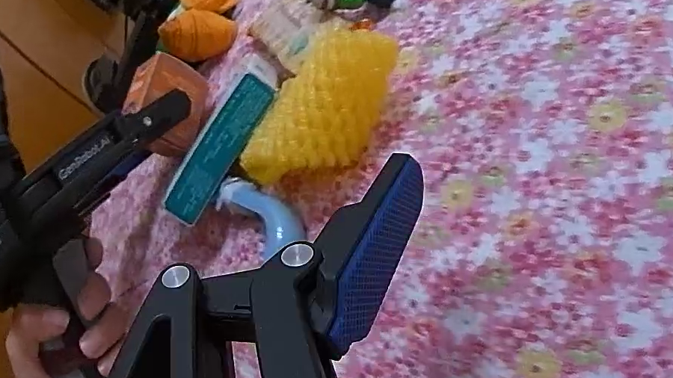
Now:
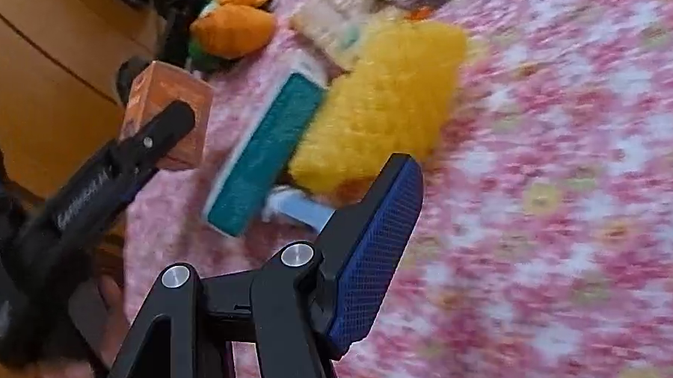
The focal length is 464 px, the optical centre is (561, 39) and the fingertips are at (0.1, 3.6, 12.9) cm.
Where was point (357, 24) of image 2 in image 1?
[307, 32]
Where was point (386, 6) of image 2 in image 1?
[334, 17]
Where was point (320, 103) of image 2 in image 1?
[270, 102]
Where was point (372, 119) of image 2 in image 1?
[312, 117]
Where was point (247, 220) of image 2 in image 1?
[201, 209]
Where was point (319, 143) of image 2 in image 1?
[267, 137]
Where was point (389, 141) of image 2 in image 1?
[326, 137]
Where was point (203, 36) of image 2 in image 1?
[170, 39]
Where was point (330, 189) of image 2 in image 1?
[275, 180]
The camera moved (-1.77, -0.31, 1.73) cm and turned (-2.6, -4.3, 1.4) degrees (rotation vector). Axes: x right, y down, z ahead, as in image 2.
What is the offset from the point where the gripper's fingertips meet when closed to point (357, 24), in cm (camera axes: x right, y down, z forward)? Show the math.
In image 1: (307, 32)
Lens distortion: too large to triangulate
Depth by eye ≈ 19.6 cm
Right of the camera ≈ -9.2 cm
Down from the camera ≈ -0.7 cm
From the fingertips = (right, down, depth) - fingertips = (-9.2, -0.7, 19.6) - (0.1, 3.6, 12.9) = (-9.3, -4.3, 6.7) cm
If I closed now, would that point be between the fingertips? no
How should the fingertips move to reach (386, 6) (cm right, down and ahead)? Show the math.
In image 1: (334, 17)
Lens distortion: too large to triangulate
Depth by eye ≈ 19.7 cm
Right of the camera ≈ -7.8 cm
Down from the camera ≈ -1.5 cm
From the fingertips = (right, down, depth) - fingertips = (-7.8, -1.5, 19.7) - (0.1, 3.6, 12.9) = (-7.9, -5.1, 6.8) cm
If I closed now, would that point be between the fingertips? no
